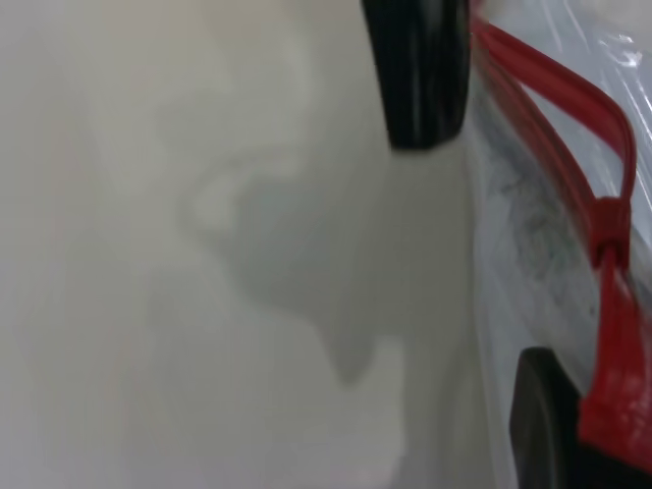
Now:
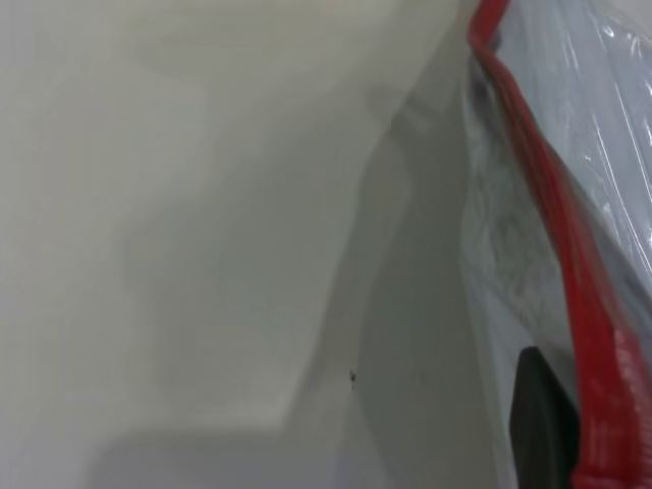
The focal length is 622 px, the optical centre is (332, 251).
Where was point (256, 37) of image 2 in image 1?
[208, 366]
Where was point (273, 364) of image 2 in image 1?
out of view
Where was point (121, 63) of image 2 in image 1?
[86, 460]
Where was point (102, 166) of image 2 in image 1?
out of view
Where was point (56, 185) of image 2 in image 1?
out of view
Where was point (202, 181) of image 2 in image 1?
out of view
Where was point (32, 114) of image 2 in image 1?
out of view
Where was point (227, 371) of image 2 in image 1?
out of view
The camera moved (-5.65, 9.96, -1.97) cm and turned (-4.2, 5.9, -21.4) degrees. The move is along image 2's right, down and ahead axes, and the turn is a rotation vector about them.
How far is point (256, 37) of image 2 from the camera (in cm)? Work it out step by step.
In image 1: (208, 366)
Lens distortion: small
Corrected for the turn = (208, 366) rotated by (4.2, -5.9, 21.4) degrees = (116, 257)
Shift in y = 257 - 37 = 220 px
Pixels from centre = 257 - 251 = 6 px
Depth = (focal length * move down - pixels from centre * move ahead) / shift = (622 * 9.96 - 6 * (-1.97)) / 220 = (6195.12 - (-11.82)) / 220 = 6206.94 / 220 = 28.2 cm
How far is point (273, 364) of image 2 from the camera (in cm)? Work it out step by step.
In image 1: out of view, so can't triangulate
Depth ~ 24.1 cm
